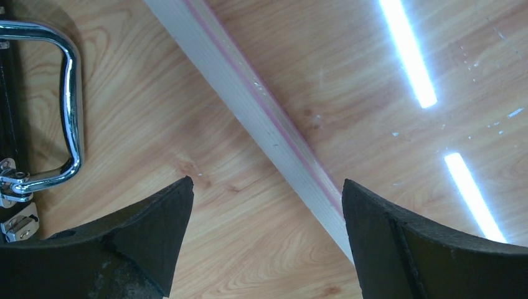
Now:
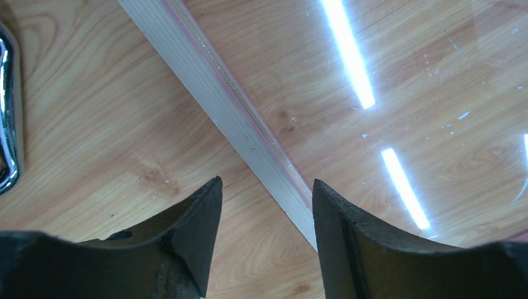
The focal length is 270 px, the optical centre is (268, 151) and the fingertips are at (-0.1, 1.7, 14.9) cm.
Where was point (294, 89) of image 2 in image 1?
[318, 87]
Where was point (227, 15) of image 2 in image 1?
[251, 17]
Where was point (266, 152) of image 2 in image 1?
[289, 149]
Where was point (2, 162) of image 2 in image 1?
[69, 153]
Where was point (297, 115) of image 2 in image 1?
[322, 113]
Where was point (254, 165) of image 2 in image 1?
[278, 162]
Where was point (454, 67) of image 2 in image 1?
[501, 58]
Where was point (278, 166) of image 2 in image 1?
[303, 164]
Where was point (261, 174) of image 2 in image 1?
[286, 171]
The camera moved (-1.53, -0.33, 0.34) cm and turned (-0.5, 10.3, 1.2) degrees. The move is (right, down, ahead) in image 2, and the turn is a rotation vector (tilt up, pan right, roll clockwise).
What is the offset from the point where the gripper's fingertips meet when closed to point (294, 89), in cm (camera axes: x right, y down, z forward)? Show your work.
In image 1: (318, 87)
Lens distortion: small
With the camera's turn undone = (318, 87) rotated by (0.5, -10.3, -1.2) degrees = (268, 85)
Shift in x = 268 - 294 = -26 px
Pixels from centre = 268 - 268 = 0 px
Depth = (focal length × move right - pixels from centre × move ahead) / shift = (270 × (-1.53) - 0 × 0.34) / (-26) = (-413.1 - 0) / (-26) = -413.1 / (-26) = 15.9 cm
Right of the camera = (x - centre x) × depth / focal length = (294 - 268) × 15.9 / 270 = 1.5 cm
Down from the camera = (y - centre y) × depth / focal length = (89 - 151) × 15.9 / 270 = -3.7 cm
Offset = (right, down, depth) - fingertips = (1.5, -3.7, 15.9) - (-0.1, 1.7, 14.9) = (1.6, -5.4, 1.0) cm
Between the fingers? no
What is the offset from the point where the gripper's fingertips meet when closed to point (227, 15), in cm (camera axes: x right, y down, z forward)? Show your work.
In image 1: (251, 17)
Lens distortion: small
With the camera's turn undone = (251, 17) rotated by (0.5, -10.3, -1.2) degrees = (198, 11)
Shift in x = 198 - 227 = -29 px
Pixels from centre = 198 - 268 = -70 px
Depth = (focal length × move right - pixels from centre × move ahead) / shift = (270 × (-1.53) - (-70) × 0.34) / (-29) = (-413.1 - (-23.8)) / (-29) = -389.3 / (-29) = 13.4 cm
Right of the camera = (x - centre x) × depth / focal length = (227 - 268) × 13.4 / 270 = -2.0 cm
Down from the camera = (y - centre y) × depth / focal length = (15 - 151) × 13.4 / 270 = -6.7 cm
Offset = (right, down, depth) - fingertips = (-2.0, -6.7, 13.4) - (-0.1, 1.7, 14.9) = (-1.9, -8.4, -1.5) cm
Between the fingers? no
